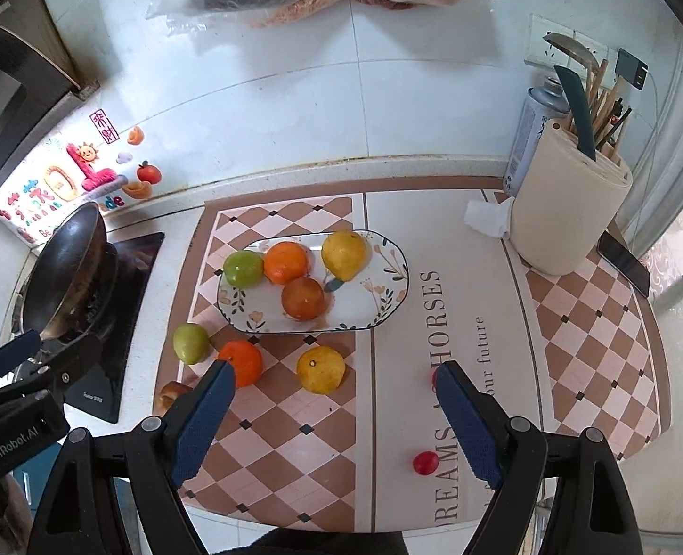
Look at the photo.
estimated depth of the spot at (195, 286)	454 millimetres
nearer the camera, the floral plate @ (383, 308) or the yellow fruit @ (321, 369)	the yellow fruit
which nearer the tiled wall @ (313, 44) or the spot at (376, 167)	the tiled wall @ (313, 44)
the spray can @ (531, 130) range from camera	340 millimetres
camera depth of the crumpled tissue @ (486, 216)	439 millimetres
the beige utensil holder @ (567, 214) camera distance	289 millimetres
the beige utensil holder @ (567, 214) to the yellow fruit @ (321, 369) straight line	367 millimetres
